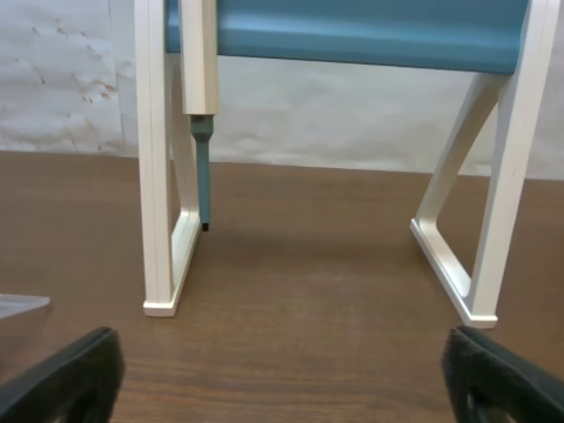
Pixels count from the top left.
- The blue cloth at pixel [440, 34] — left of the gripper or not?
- No
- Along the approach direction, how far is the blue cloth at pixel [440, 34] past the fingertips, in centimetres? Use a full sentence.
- Moving straight along its axis, the tool tip reaches the level of the blue cloth at pixel [440, 34] after 22.6 centimetres.
